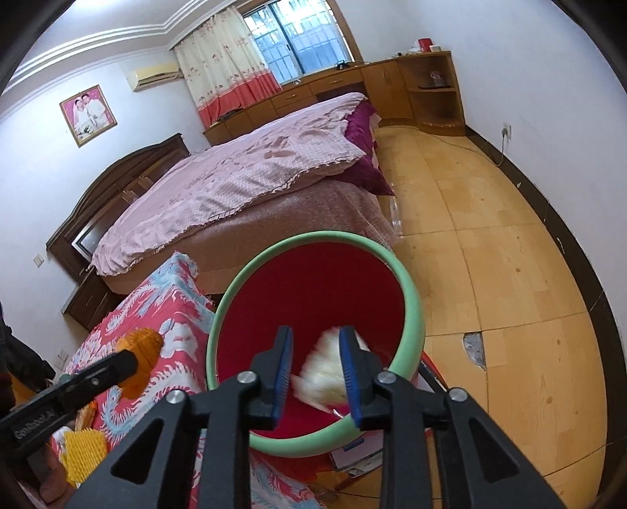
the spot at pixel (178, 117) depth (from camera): 92.0 inches
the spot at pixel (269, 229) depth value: 26.5 inches
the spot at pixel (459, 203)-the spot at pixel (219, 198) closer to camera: The spot at pixel (219, 198)
